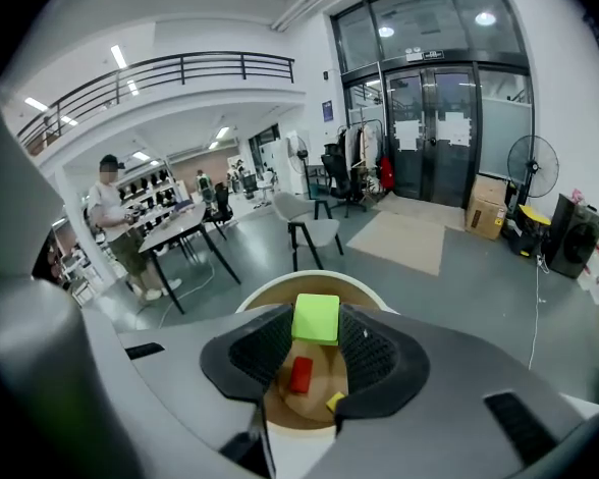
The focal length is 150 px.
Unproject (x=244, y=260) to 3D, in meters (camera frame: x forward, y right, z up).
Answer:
(1.936, -0.699, -0.270)

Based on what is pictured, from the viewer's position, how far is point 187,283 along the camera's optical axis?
1.719 meters

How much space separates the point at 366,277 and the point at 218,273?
167.5 cm

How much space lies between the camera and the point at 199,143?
4284 millimetres

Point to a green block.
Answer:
(315, 319)

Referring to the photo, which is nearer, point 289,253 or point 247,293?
point 247,293

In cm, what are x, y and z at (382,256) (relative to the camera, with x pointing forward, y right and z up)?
(147.9, 86.8, -18.6)

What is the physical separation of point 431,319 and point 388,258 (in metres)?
0.734

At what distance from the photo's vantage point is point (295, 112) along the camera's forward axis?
3.425m

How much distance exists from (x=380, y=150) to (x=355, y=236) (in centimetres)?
196.1

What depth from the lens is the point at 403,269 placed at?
4.138 feet

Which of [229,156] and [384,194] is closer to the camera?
[384,194]

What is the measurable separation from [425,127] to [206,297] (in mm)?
4003

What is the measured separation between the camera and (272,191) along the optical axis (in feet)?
17.235

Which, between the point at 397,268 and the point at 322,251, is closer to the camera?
the point at 397,268

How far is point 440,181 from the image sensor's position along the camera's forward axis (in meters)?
1.965

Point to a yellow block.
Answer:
[334,402]

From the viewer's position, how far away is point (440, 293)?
94.1 centimetres

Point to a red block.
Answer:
(300, 373)

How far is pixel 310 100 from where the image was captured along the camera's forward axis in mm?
2916
